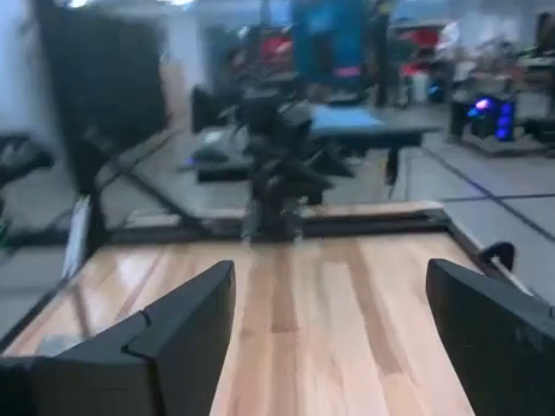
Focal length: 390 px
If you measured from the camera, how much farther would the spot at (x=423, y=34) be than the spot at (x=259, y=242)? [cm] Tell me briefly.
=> Looks like 409.9 centimeters.
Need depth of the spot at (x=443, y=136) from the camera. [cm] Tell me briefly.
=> Roughly 510.1 centimeters from the viewpoint.
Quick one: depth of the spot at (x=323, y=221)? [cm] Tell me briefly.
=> That's 85.5 centimeters.
